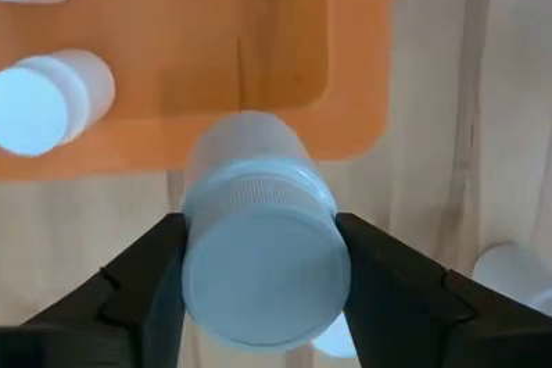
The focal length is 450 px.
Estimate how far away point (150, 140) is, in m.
0.25
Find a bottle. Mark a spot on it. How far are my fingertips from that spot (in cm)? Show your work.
Where the fingertips would meet: pixel (271, 240), depth ≈ 10.9 cm
Bottle: pixel (262, 247), depth ≈ 9.0 cm
Forward = object depth - fingertip depth = 9.0 - 10.9 = -1.9 cm
Right of the fingertips ≈ -0.3 cm
Down from the fingertips ≈ -0.2 cm
Straight-line distance = √(forward² + right² + down²) = √((-1.9)² + (-0.3)² + (-0.2)²) = 1.9 cm
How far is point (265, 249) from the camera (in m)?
0.09
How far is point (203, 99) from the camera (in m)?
0.25
